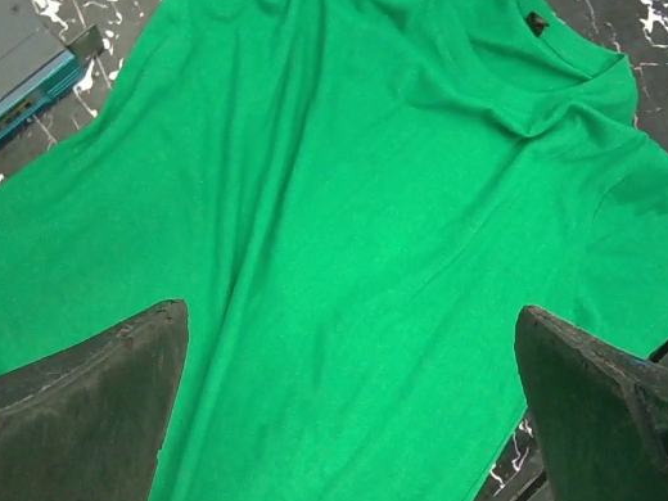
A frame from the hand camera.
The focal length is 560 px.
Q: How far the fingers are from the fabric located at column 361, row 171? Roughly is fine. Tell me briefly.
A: Distance from the fingertips to the fabric: 25 cm.
